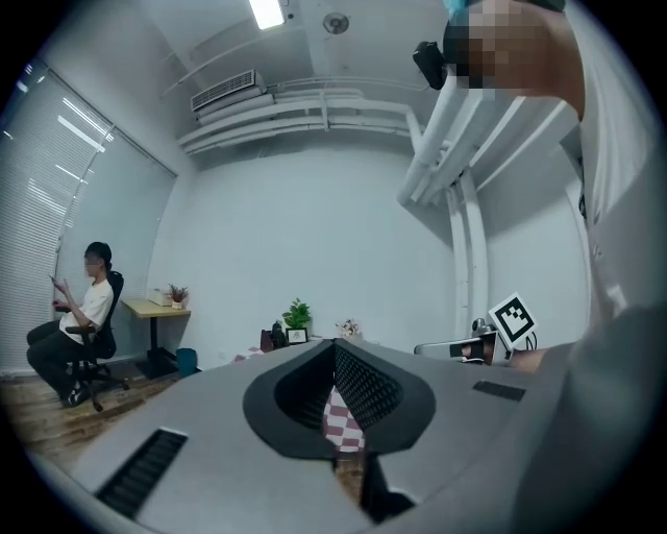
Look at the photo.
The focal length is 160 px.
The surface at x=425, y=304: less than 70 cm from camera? No
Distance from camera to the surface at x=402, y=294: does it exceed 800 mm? Yes
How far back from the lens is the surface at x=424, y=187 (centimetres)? 114.9 cm, roughly.
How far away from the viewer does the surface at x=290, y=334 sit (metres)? 0.968 m, roughly.
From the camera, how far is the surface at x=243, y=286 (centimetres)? Approximately 134.0 cm.
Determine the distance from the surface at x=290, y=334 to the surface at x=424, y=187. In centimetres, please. Around 155.3 cm, point to point.
